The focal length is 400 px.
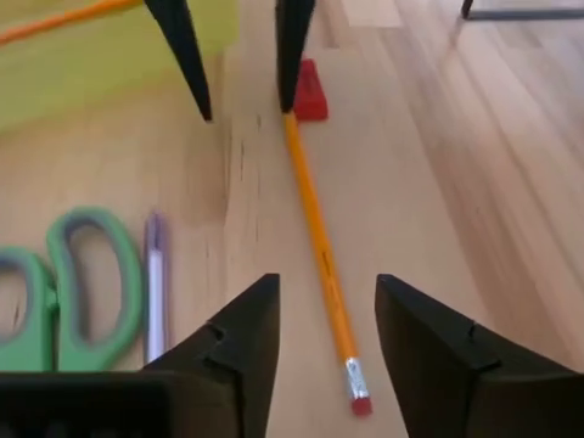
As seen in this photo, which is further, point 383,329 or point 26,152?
point 26,152

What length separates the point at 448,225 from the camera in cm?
19.0

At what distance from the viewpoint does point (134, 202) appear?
0.631 ft

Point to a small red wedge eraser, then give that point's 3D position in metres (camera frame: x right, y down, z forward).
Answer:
(308, 90), at (0.010, -0.076, 0.234)

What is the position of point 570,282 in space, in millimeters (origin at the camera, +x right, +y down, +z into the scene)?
(125, 29, 174)

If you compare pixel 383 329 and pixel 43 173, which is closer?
pixel 383 329

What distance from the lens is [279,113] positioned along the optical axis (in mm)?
231

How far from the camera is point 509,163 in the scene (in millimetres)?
214

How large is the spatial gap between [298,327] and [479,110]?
176 mm

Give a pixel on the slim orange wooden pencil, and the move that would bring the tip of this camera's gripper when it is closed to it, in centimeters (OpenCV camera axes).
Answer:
(318,237), offset (0.1, -1.0, 7.1)

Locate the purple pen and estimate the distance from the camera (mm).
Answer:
(156,286), 166 mm

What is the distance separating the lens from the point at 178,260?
17.5 centimetres

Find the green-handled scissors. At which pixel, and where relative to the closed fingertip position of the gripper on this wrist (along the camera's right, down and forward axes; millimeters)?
(37, 286), offset (-114, 8, 50)

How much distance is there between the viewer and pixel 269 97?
0.238 metres

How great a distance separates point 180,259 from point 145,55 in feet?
0.437

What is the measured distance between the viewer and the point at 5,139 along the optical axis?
215 mm

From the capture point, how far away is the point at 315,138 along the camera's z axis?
22.1cm

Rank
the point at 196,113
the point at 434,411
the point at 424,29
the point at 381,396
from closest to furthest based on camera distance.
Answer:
the point at 434,411
the point at 381,396
the point at 196,113
the point at 424,29

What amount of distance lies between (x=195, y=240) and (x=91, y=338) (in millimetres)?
57

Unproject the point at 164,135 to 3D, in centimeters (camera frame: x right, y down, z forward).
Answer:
(-7.0, -4.6, 21.9)

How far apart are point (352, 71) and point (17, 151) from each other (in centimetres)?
20.0
